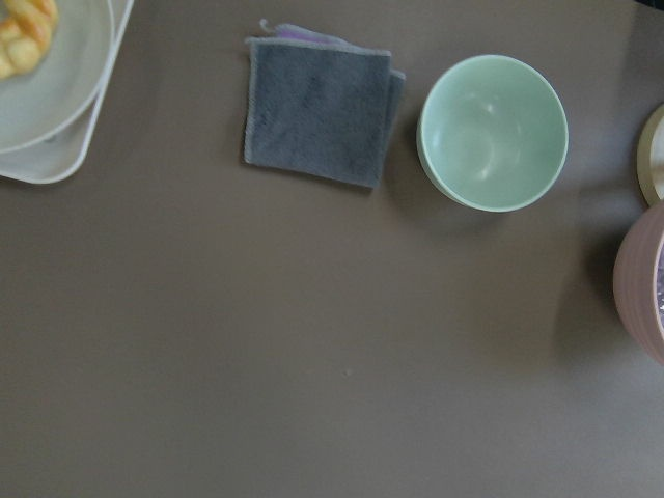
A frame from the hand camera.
The surface at (289, 288) lies at roughly 42.4 cm from the camera.
The 3D distance between the surface at (190, 165) and the surface at (609, 474) comes to 50.1 cm.
Of the surface at (609, 474) and the surface at (28, 111), the one sitting further away is the surface at (609, 474).
Relative to the camera, the surface at (379, 140) sits at a depth of 43.5 cm.
